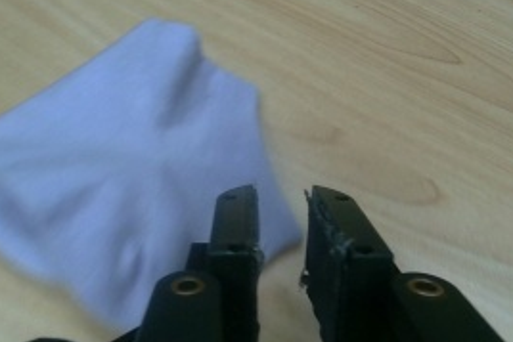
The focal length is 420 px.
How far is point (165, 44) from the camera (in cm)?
14.2
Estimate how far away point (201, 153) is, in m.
0.135
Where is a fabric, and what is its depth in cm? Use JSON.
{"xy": [96, 171], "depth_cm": 12.1}
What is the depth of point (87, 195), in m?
0.117
